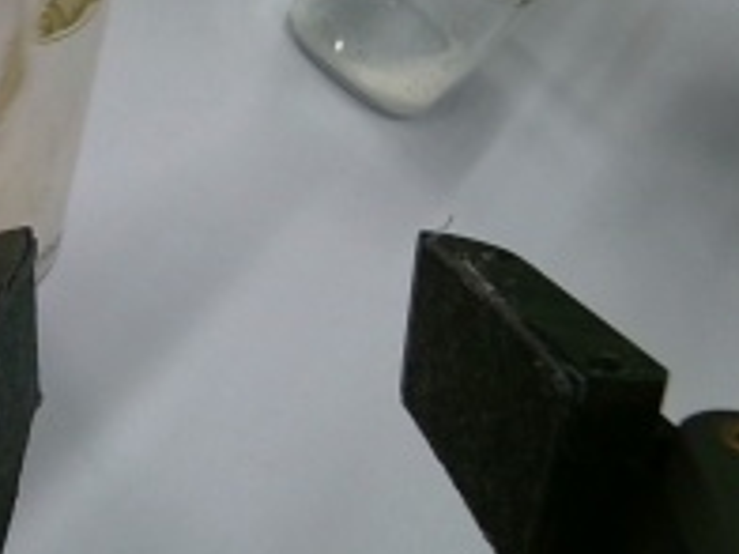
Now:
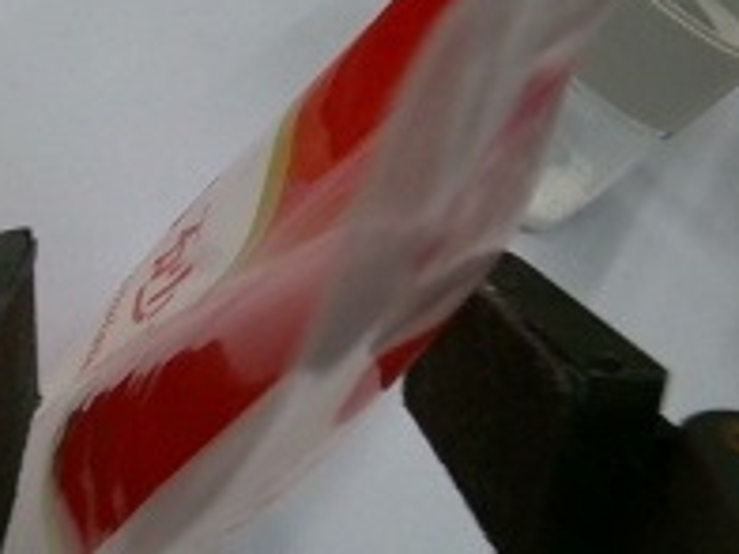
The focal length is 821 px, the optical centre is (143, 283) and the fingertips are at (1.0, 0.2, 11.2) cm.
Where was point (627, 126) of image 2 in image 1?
out of view
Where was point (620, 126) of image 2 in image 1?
out of view
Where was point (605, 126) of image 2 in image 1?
out of view
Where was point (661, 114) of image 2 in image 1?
out of view
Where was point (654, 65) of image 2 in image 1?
out of view
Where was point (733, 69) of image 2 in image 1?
out of view
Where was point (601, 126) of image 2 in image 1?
out of view
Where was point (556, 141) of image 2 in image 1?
[412, 17]
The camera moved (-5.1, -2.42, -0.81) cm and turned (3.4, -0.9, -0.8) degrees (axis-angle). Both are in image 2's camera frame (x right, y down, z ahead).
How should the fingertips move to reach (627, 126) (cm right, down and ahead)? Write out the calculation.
Match in image 1: out of view, so can't triangulate
Depth by eye: about 28.4 cm
Right of the camera: about 16.9 cm
Down from the camera: about -5.5 cm
Offset = (right, down, depth) - fingertips = (16.9, -5.5, 28.4) - (1.0, 0.2, 11.2) = (15.9, -5.7, 17.2) cm
Between the fingers? no
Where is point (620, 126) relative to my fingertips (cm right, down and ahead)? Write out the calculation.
Match in image 1: out of view, so can't triangulate
Depth by eye: about 28.5 cm
Right of the camera: about 16.7 cm
Down from the camera: about -5.5 cm
Offset = (right, down, depth) - fingertips = (16.7, -5.5, 28.5) - (1.0, 0.2, 11.2) = (15.7, -5.7, 17.3) cm
Between the fingers? no
